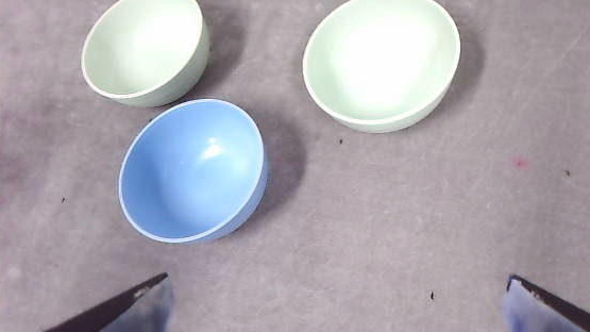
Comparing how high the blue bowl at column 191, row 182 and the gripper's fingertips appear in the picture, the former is higher.
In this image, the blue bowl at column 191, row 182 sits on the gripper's left.
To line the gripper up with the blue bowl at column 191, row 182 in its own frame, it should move 145 millimetres to the left and 87 millimetres down.
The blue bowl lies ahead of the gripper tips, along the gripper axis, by 327 millimetres.
